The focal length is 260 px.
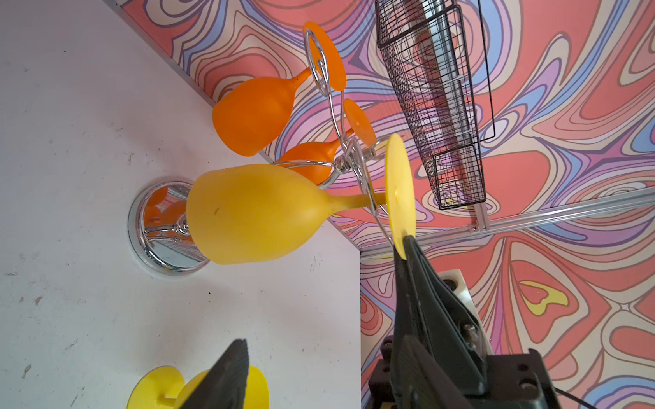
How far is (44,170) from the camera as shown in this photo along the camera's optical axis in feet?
1.004

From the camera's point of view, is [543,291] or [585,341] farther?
[543,291]

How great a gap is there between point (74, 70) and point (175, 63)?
0.196 metres

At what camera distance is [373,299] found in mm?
1004

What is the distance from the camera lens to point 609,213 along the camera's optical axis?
2.504ft

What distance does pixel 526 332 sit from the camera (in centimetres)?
72.0

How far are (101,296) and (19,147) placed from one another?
0.188 meters

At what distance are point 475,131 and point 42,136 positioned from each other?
0.748m

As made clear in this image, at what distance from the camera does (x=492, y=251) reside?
86.9 centimetres

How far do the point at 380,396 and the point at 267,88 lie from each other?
0.327 metres

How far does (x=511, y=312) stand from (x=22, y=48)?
1.117 m

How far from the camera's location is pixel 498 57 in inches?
20.22

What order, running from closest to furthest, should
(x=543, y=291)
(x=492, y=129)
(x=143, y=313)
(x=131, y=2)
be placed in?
1. (x=143, y=313)
2. (x=131, y=2)
3. (x=492, y=129)
4. (x=543, y=291)

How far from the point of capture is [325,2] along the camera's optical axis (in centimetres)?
45.3

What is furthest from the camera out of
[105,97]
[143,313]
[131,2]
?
[131,2]

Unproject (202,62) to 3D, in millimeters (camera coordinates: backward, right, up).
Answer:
(-533, -258, 274)

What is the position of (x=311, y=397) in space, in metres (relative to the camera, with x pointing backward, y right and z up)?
(-0.606, -0.039, -0.422)

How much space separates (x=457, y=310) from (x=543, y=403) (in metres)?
0.059

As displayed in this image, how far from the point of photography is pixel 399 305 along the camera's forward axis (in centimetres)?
15.9

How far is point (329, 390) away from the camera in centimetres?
67.1

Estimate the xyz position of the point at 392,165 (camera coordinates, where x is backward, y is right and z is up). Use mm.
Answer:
(-159, 39, 22)

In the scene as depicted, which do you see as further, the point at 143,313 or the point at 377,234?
the point at 377,234
